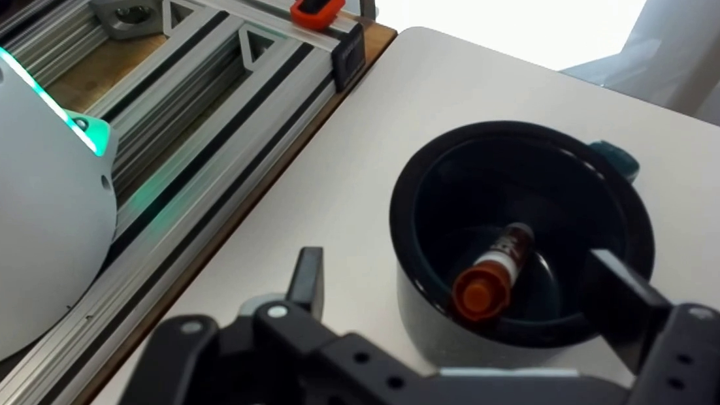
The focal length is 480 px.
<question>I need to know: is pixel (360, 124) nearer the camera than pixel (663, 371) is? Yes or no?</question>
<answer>No.</answer>
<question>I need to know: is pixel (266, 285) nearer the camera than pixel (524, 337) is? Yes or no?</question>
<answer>No.</answer>
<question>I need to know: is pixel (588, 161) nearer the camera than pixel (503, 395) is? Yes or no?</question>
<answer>No.</answer>
